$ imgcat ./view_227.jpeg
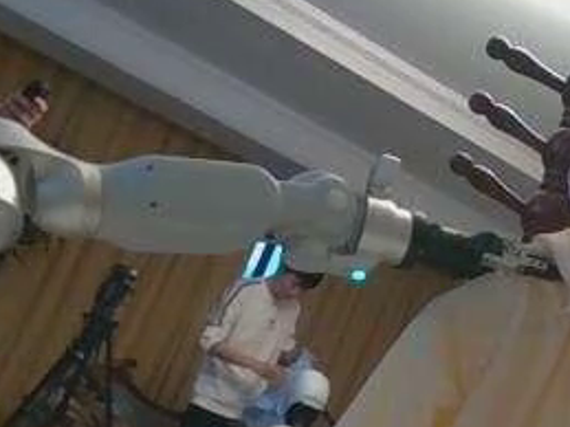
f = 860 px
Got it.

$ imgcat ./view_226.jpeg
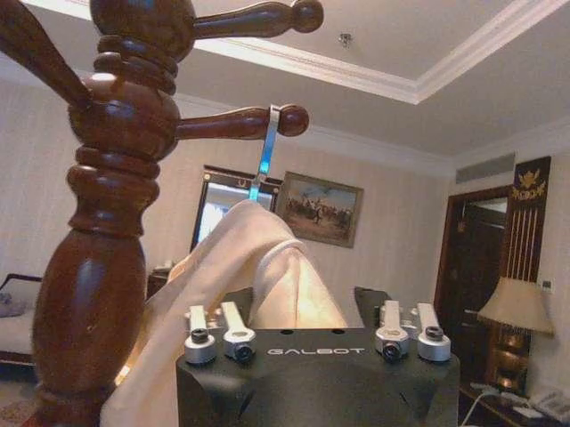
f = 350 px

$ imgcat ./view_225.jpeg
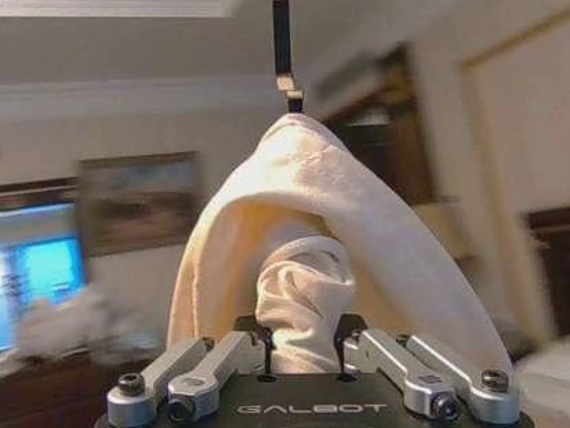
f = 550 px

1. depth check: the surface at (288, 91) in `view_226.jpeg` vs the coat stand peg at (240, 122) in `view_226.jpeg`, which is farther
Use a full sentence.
Depth comparison of the surface at (288, 91) in `view_226.jpeg` and the coat stand peg at (240, 122) in `view_226.jpeg`: the farther is the surface at (288, 91) in `view_226.jpeg`.
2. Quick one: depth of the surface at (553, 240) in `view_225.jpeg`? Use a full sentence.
The camera depth at the surface at (553, 240) in `view_225.jpeg` is 2.43m.
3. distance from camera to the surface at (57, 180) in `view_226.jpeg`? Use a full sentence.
Along the camera's viewing axis, the surface at (57, 180) in `view_226.jpeg` is 3.11m out.
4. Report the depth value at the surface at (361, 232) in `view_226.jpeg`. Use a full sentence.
Seen from the camera, the surface at (361, 232) in `view_226.jpeg` lies at a depth of 3.59m.
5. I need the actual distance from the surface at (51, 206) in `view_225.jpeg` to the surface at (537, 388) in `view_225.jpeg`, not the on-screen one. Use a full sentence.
The vector from the surface at (51, 206) in `view_225.jpeg` to the surface at (537, 388) in `view_225.jpeg` has a length of 2.77m.
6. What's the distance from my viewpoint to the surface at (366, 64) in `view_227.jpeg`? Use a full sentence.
From the lens, the surface at (366, 64) in `view_227.jpeg` is about 3.99m away.
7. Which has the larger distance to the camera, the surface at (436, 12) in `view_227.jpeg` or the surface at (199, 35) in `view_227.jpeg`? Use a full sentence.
Seen from the camera, of the surface at (436, 12) in `view_227.jpeg` and the surface at (199, 35) in `view_227.jpeg` the further one is the surface at (199, 35) in `view_227.jpeg`.
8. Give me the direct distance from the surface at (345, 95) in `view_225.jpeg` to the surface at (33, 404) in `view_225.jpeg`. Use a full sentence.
The surface at (345, 95) in `view_225.jpeg` and the surface at (33, 404) in `view_225.jpeg` sit about 2.68m from each other.
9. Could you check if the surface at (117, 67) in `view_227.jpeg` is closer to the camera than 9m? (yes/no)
Yes
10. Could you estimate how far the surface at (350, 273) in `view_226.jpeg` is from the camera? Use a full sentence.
The camera depth at the surface at (350, 273) in `view_226.jpeg` is 3.54m.
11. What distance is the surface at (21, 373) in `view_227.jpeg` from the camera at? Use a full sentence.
Along the camera's viewing axis, the surface at (21, 373) in `view_227.jpeg` is 4.82m out.
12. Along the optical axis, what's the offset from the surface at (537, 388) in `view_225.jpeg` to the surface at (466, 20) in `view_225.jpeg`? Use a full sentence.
From the camera, the surface at (466, 20) in `view_225.jpeg` is more distant than the surface at (537, 388) in `view_225.jpeg` by 0.97m.
